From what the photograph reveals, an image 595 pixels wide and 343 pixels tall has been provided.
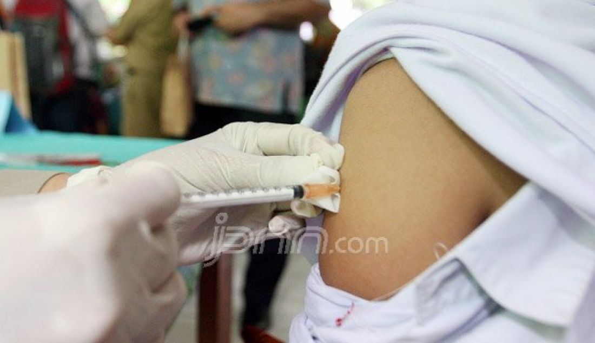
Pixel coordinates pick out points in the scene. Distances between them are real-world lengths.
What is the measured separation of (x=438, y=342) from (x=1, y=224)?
0.44 metres

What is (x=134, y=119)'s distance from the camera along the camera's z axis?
263cm

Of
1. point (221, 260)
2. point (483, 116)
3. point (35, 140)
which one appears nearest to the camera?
point (483, 116)

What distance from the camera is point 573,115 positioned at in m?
0.67

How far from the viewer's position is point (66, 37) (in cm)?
292

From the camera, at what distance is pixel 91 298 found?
1.56 feet

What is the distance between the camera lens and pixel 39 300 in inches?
18.8

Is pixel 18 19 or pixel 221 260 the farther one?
pixel 18 19

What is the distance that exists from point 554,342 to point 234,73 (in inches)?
48.8

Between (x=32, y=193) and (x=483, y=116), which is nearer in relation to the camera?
(x=483, y=116)

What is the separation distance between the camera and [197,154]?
852 millimetres

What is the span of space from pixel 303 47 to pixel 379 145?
1.52 m

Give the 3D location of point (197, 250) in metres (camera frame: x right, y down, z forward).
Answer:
(-0.13, 0.10, 0.86)

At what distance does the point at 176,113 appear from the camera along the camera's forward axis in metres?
1.98

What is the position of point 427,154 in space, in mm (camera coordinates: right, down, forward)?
(140, -18, 711)

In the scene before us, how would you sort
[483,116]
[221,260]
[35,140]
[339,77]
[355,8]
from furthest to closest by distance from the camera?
[355,8] > [35,140] > [221,260] > [339,77] > [483,116]

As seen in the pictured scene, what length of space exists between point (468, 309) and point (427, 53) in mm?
279

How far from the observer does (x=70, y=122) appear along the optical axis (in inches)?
122

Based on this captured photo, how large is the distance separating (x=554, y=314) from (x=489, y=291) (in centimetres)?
6

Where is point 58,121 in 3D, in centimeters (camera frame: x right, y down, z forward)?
(-112, -23, 308)

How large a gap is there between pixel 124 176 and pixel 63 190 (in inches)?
1.9

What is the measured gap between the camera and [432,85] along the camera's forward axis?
0.71 metres

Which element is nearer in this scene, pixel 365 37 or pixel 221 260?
pixel 365 37
